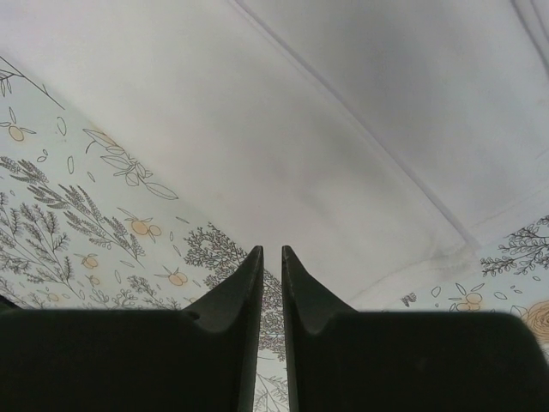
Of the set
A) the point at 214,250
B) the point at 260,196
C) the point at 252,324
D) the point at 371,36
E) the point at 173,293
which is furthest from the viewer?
the point at 173,293

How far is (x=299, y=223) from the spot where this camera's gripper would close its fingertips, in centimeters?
5.2

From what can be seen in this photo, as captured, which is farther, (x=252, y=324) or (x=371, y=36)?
(x=371, y=36)

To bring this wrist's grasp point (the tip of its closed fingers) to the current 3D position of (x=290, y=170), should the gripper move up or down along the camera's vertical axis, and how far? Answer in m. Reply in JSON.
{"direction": "up", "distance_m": 0.040}

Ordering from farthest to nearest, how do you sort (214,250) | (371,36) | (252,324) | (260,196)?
(214,250) → (260,196) → (371,36) → (252,324)

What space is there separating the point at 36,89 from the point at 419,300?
0.255 m

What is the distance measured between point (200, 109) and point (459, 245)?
0.158 metres

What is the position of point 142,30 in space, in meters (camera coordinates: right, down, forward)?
(-0.061, -0.083, 0.155)

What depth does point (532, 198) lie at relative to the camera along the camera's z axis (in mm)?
165

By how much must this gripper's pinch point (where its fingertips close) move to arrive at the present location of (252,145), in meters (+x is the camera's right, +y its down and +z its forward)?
(-0.010, -0.053, 0.027)

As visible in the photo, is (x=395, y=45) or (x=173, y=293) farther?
(x=173, y=293)

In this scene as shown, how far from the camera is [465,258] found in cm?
19.1

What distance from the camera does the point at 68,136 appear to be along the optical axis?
0.193 metres

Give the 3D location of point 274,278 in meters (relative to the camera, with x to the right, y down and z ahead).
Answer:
(0.000, 0.046, 0.225)

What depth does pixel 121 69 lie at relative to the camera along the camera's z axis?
0.166 metres

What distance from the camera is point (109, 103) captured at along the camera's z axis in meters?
0.177

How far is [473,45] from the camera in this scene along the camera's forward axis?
0.136 m

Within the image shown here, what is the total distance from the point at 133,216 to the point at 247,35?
13.3cm

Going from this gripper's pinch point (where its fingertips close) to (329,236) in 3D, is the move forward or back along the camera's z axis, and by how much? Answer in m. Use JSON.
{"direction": "forward", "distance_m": 0.049}

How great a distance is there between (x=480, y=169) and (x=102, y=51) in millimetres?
193

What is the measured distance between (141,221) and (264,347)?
0.137 m

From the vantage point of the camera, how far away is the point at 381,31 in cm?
13.9

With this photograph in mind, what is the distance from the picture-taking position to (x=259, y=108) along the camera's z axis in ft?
0.541

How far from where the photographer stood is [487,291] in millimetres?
200

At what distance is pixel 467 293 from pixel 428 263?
0.035 meters

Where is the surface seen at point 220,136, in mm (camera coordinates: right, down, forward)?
(-28, -39, 176)

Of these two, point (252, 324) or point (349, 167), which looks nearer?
point (252, 324)
